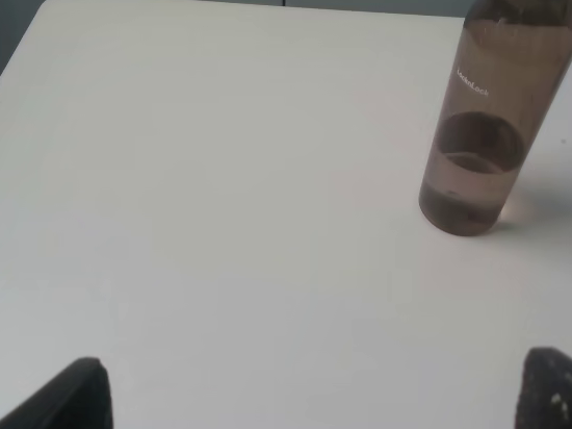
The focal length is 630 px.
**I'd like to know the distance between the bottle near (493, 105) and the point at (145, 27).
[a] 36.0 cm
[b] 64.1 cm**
[a] 36.0 cm

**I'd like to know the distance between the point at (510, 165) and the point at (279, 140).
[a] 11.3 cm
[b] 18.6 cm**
[b] 18.6 cm

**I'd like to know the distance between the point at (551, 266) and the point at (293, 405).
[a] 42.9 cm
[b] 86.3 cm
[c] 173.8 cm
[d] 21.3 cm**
[d] 21.3 cm

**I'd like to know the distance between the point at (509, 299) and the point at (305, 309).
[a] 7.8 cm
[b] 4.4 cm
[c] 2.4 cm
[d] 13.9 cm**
[d] 13.9 cm

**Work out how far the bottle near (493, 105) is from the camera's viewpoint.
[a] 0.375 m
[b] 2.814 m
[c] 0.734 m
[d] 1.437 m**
[a] 0.375 m

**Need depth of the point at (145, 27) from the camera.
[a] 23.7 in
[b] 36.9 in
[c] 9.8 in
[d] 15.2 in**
[a] 23.7 in

